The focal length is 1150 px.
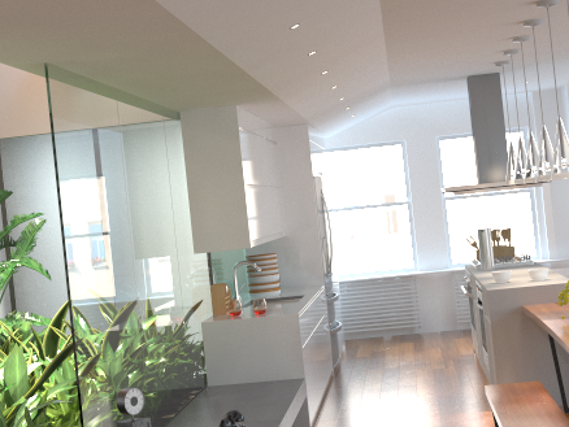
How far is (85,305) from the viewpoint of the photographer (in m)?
5.20

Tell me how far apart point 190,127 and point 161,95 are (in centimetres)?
112

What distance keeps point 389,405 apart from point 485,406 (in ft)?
2.53

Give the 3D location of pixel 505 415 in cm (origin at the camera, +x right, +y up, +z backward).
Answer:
(111, -101, -577)

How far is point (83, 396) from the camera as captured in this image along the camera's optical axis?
198 inches

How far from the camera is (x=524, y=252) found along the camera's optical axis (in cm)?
1278

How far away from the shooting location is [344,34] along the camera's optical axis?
6.34 metres

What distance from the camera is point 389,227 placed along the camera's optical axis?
12930mm

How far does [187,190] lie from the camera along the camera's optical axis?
7896 millimetres

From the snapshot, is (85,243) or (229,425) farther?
(229,425)

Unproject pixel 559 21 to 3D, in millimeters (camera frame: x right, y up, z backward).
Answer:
(1726, 1208, -7235)

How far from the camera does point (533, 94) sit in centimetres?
1256

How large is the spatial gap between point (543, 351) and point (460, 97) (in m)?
5.03

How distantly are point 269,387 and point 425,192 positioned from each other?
5637 mm

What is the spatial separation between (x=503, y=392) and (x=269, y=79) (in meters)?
2.22

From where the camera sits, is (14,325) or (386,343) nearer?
(14,325)

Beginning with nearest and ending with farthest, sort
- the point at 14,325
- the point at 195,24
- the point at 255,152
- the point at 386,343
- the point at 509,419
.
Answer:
the point at 195,24
the point at 509,419
the point at 14,325
the point at 255,152
the point at 386,343

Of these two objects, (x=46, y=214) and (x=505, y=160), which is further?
(x=505, y=160)

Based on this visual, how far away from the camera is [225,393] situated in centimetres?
749

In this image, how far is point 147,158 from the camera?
6780 millimetres

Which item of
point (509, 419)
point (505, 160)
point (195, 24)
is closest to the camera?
point (195, 24)

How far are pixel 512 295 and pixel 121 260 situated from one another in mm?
3119

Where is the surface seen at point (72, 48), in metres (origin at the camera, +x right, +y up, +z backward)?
(-0.87, 0.67, -4.69)
